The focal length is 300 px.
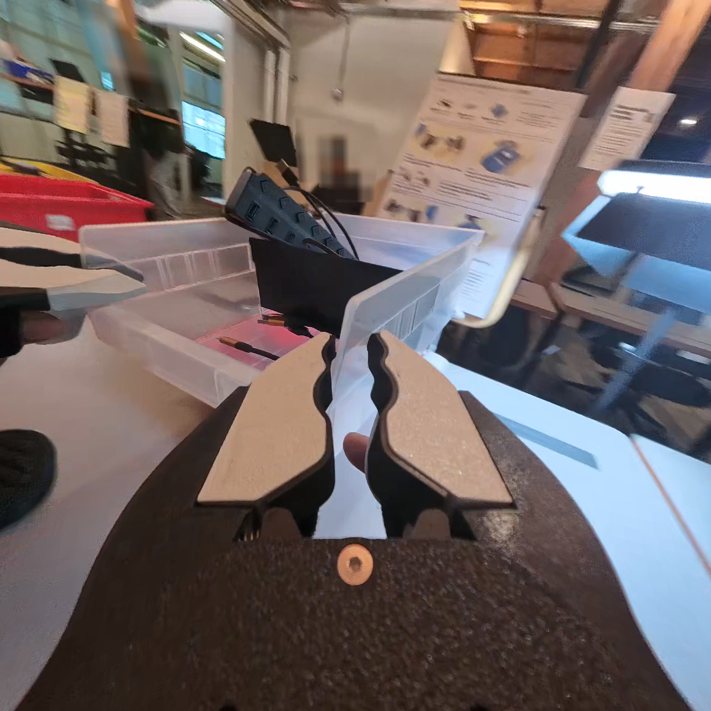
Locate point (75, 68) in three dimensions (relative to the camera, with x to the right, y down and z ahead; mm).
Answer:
(-2301, -2359, 2450)

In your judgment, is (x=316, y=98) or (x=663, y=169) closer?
(x=663, y=169)

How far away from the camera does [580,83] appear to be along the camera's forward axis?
3.338ft

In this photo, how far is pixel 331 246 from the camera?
0.32 m

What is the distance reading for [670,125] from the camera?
3993mm

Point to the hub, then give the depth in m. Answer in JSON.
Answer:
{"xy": [284, 219], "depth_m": 0.284}

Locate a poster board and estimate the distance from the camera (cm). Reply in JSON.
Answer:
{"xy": [481, 161], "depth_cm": 57.7}

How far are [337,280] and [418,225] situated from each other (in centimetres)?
13.8

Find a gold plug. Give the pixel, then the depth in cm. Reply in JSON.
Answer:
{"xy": [229, 340], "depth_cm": 26.3}

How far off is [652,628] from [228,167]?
590.1 centimetres

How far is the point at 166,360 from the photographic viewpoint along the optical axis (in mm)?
184

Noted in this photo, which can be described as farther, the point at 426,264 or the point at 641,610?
the point at 641,610

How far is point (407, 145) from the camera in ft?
2.05

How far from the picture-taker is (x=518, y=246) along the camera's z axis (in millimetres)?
550

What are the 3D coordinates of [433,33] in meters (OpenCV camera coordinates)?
(0.939, -3.878, 3.592)

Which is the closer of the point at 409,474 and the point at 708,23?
the point at 409,474

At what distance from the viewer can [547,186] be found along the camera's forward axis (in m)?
0.54

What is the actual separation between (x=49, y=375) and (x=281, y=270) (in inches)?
16.25

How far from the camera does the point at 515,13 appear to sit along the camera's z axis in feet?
10.33

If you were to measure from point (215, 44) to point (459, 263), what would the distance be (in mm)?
6465
